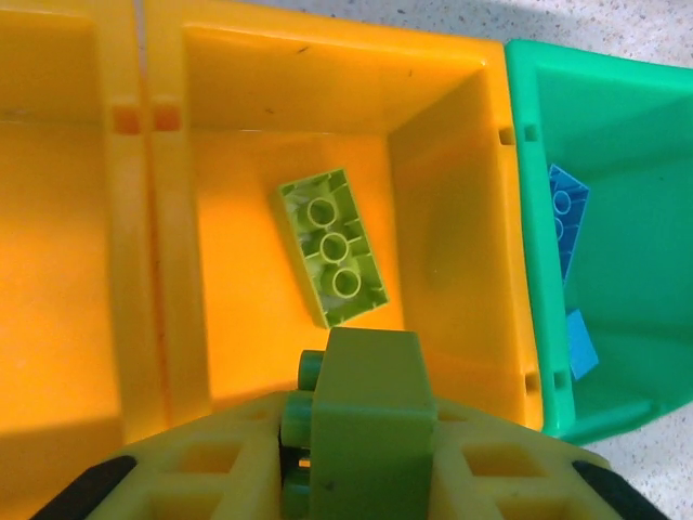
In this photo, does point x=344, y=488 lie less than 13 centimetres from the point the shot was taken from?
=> Yes.
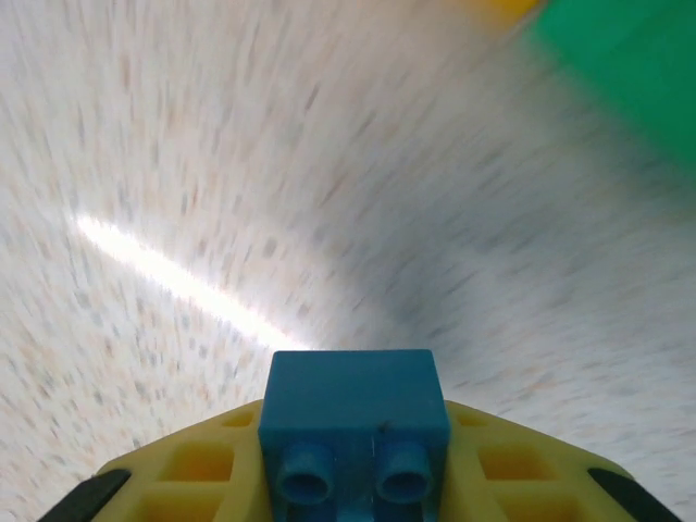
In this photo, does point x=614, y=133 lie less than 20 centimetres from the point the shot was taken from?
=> Yes.
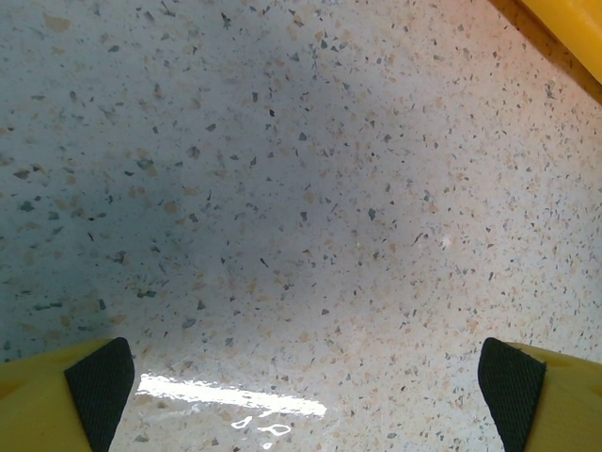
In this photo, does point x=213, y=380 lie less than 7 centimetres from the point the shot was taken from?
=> No.
